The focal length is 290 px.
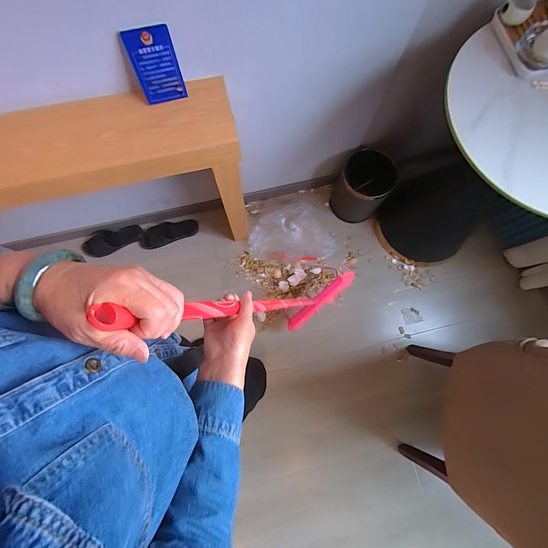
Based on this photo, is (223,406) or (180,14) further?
(180,14)

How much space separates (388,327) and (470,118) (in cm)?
79.9

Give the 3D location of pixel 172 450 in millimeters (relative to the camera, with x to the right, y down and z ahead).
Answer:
(-97, 168, 276)

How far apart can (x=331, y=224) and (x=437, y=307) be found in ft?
1.835

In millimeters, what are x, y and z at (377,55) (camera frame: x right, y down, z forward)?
(277, -583, 774)

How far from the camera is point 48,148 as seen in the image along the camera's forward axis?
68.2 cm

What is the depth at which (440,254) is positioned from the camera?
118.0cm

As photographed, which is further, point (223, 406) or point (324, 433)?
point (324, 433)

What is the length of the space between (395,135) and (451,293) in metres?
0.661

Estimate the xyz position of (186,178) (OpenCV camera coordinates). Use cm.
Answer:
(-34.8, -37.8, 115.5)

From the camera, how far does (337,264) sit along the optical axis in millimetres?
1283

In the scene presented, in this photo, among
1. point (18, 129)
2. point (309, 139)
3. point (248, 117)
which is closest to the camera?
point (18, 129)

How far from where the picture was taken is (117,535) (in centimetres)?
17.8

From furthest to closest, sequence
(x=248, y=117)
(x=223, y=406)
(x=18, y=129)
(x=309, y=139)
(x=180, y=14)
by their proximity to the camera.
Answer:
(x=309, y=139), (x=248, y=117), (x=18, y=129), (x=180, y=14), (x=223, y=406)

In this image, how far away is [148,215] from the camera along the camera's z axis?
1309 mm

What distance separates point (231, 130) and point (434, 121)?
0.767 metres

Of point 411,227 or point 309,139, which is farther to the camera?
point 411,227

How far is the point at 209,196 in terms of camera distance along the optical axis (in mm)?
1283

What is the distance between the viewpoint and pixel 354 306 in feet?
4.053

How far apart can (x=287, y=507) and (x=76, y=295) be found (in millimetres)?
1189

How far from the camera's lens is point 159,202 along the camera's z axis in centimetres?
124.9

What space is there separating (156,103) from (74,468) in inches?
30.48

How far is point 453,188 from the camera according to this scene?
1090 mm
